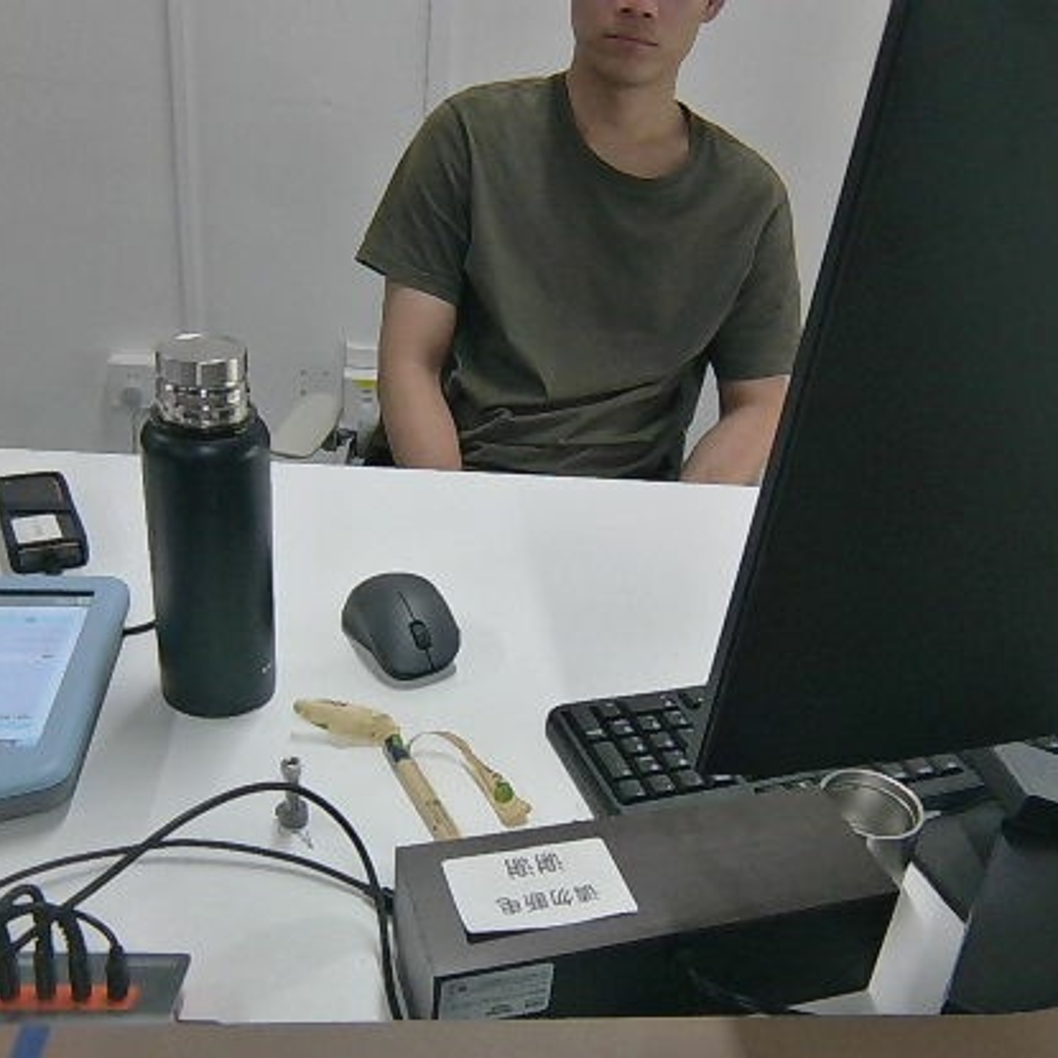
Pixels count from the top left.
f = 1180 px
Determine whether the dark bottle is narrower than 6 inches. True or false?
true
Tell me the distance from the viewpoint to the dark bottle. Answer in inches.
25.3
So how long's the dark bottle? Answer in inches.
9.0
